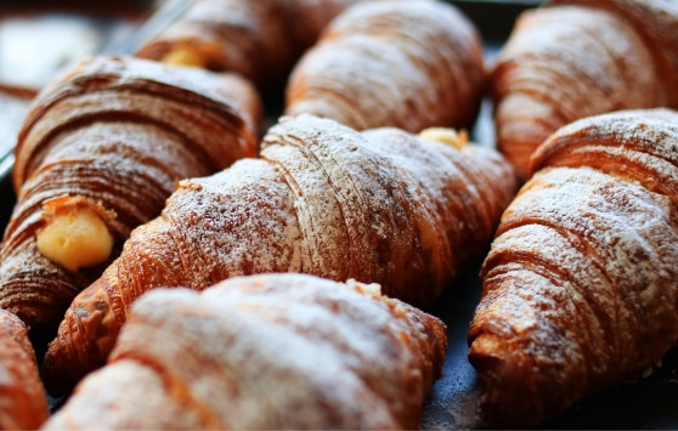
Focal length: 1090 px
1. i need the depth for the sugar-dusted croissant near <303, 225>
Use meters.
~0.322m
